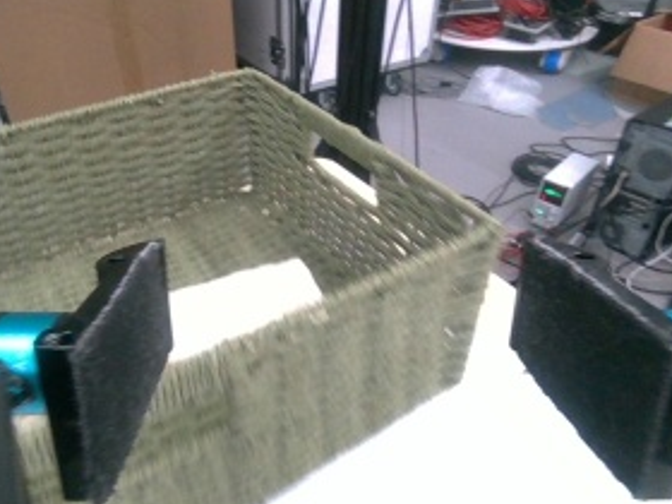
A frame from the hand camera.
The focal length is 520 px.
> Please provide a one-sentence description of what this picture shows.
A robot gripper with two dark, padded fingers is positioned at a woven basket on a white surface, with cables and electronic equipment on the floor of a cluttered workspace behind it.
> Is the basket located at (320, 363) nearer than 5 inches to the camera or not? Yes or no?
no
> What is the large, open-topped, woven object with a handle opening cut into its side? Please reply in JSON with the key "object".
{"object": "basket"}
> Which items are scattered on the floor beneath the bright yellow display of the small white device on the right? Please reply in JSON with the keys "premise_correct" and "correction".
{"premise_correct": false, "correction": "The lit display on the small white device is green, not yellow."}
